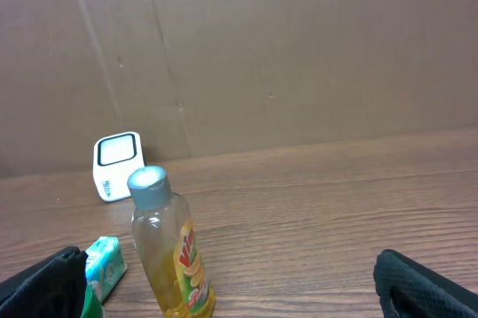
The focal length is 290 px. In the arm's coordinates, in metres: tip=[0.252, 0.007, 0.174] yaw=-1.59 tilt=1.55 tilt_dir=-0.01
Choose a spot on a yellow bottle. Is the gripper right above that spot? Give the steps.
Yellow bottle: pixel (162, 223)
Where the gripper would land: below the image
Offset right in the image ≈ -0.070 m
Offset up in the image ≈ 0.112 m
Image right, in the arm's axes = (cos(yaw), sin(yaw)) = (cos(-1.59), sin(-1.59)) = (-0.019, -1.000)
Image up, in the arm's axes = (-sin(yaw), cos(yaw)) = (1.000, -0.019)
Move = offset right × image right + offset up × image up = -0.070 × (-0.019, -1.000) + 0.112 × (1.000, -0.019) = (0.113, 0.068) m
Target = tip + move = (0.252, 0.007) + (0.113, 0.068) = (0.365, 0.075) m
Length of the move = √(0.113² + 0.068²) = 0.132 m
Lined up (within 0.02 m)? 0.132 ≥ 0.02, so no
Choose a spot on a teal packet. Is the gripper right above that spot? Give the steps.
Teal packet: pixel (105, 268)
Where the gripper would land: below the image
Offset right in the image ≈ -0.175 m
Offset up in the image ≈ 0.163 m
Image right, in the arm's axes = (cos(yaw), sin(yaw)) = (cos(-1.59), sin(-1.59)) = (-0.019, -1.000)
Image up, in the arm's axes = (-sin(yaw), cos(yaw)) = (1.000, -0.019)
Move = offset right × image right + offset up × image up = -0.175 × (-0.019, -1.000) + 0.163 × (1.000, -0.019) = (0.166, 0.172) m
Target = tip + move = (0.252, 0.007) + (0.166, 0.172) = (0.418, 0.179) m
Length of the move = √(0.166² + 0.172²) = 0.239 m
Lined up (within 0.02 m)? 0.239 ≥ 0.02, so no
